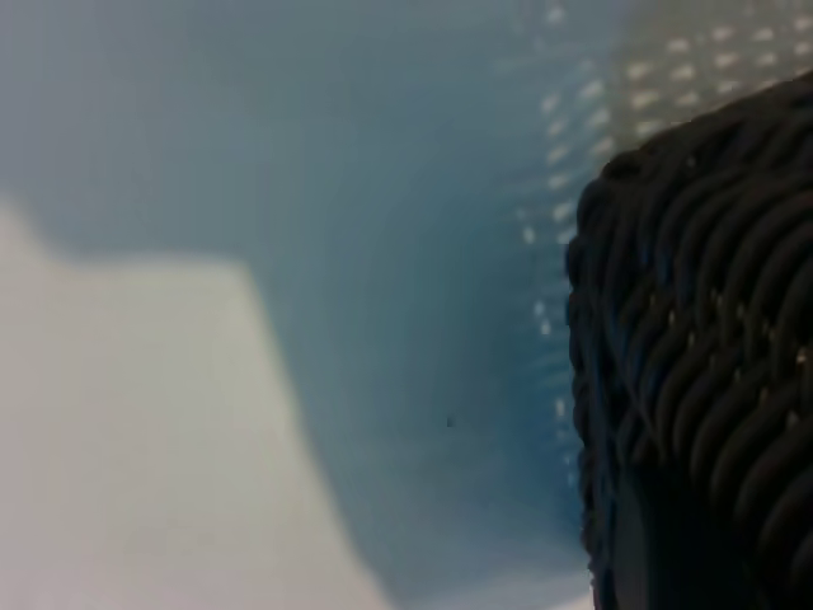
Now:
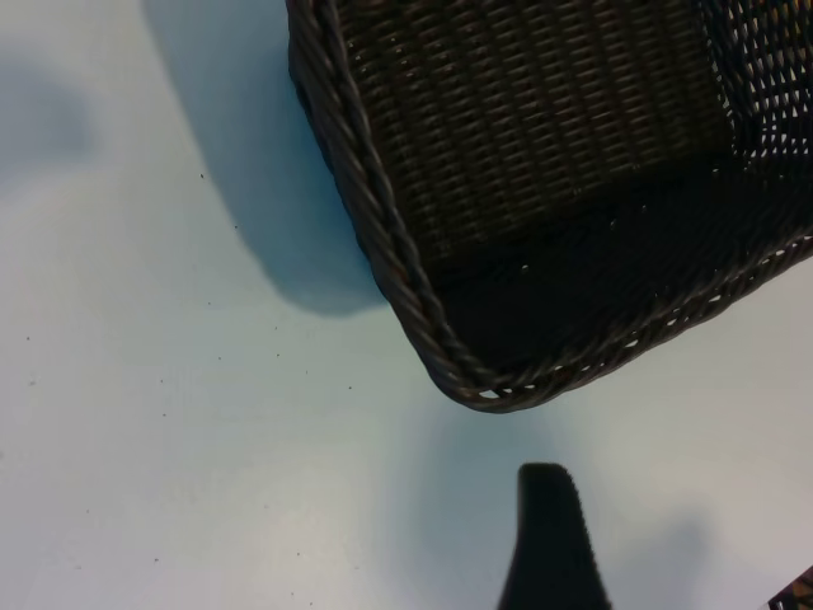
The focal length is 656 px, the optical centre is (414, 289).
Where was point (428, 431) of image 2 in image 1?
out of view
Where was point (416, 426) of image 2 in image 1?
out of view
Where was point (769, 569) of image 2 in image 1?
out of view
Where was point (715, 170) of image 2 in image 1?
out of view
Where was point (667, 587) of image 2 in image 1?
out of view
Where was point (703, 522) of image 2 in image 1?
out of view
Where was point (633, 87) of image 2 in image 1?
out of view
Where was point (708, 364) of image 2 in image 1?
out of view
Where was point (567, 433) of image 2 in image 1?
out of view
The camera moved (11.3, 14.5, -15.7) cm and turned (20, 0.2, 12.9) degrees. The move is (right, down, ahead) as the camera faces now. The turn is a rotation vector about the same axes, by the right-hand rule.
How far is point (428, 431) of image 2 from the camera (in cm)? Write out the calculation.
Match in image 1: out of view, so can't triangulate
Depth by eye ≈ 25.7 cm
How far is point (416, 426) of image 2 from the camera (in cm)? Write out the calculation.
Match in image 1: out of view, so can't triangulate
Depth by eye ≈ 25.5 cm
